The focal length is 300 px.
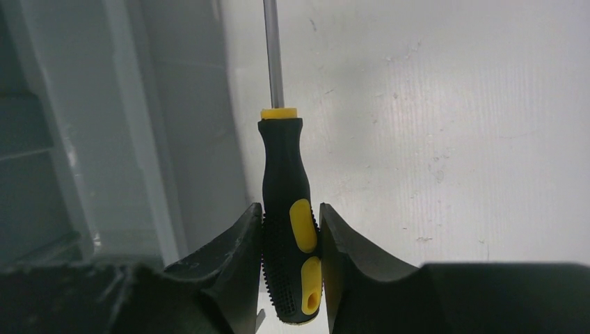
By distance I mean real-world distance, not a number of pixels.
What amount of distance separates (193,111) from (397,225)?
24.8 centimetres

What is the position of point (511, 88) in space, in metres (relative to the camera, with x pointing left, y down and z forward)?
(-0.204, -0.075, 0.284)

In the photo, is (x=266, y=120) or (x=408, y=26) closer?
(x=266, y=120)

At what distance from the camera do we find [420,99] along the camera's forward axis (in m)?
0.302

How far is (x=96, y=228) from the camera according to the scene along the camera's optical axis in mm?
430

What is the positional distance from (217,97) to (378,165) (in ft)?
0.604

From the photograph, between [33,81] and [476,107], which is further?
[33,81]

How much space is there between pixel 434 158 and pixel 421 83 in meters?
0.078

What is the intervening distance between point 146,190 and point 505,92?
16.72 inches

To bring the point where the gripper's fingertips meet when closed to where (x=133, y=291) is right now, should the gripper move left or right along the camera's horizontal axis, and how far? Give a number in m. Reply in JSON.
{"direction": "left", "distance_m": 0.017}

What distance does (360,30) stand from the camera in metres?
0.297

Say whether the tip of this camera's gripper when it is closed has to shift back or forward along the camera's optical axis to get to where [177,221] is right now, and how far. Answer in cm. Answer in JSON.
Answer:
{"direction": "forward", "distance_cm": 5.9}

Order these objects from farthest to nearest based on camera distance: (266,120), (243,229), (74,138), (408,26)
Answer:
1. (74,138)
2. (408,26)
3. (266,120)
4. (243,229)

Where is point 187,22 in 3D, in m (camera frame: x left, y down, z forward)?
(0.090, -0.119, 0.248)

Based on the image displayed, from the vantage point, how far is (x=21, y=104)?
359 mm

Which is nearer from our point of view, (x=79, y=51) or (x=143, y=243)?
(x=79, y=51)

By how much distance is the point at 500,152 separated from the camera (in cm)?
30.0

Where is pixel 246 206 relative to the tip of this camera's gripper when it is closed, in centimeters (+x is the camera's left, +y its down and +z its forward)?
(5.8, 2.9, 21.2)

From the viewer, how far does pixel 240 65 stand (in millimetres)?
330

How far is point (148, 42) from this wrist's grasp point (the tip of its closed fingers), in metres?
0.137

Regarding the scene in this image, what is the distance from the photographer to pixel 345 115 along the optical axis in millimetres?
321

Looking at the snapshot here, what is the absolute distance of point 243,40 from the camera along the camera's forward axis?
323 mm

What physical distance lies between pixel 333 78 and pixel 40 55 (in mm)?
366

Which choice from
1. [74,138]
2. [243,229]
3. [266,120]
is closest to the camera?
[243,229]

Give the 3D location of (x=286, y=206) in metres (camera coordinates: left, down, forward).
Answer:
(0.004, 0.017, 0.127)

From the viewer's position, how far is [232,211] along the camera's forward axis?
0.319 meters

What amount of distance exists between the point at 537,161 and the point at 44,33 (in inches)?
22.44
